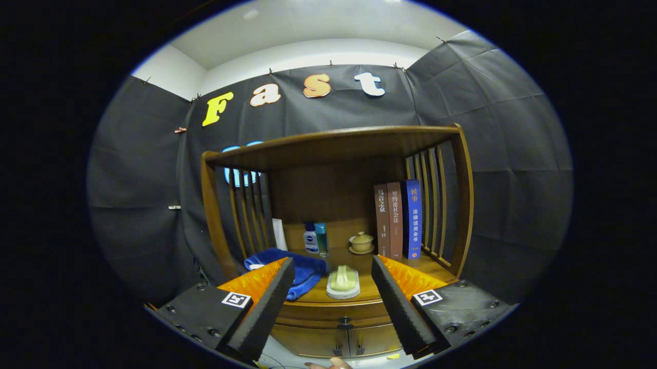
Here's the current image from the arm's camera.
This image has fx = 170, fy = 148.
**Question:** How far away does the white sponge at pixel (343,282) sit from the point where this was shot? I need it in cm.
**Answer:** 30.7 centimeters.

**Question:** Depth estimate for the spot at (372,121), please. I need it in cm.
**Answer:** 97.0 centimeters.

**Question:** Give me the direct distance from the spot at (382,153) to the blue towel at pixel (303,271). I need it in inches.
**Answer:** 17.1 inches.

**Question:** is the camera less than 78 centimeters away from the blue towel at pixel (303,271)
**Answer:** Yes.

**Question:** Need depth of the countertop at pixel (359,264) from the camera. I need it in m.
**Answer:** 0.457 meters.

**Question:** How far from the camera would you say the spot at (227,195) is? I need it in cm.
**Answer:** 93.7 centimeters.

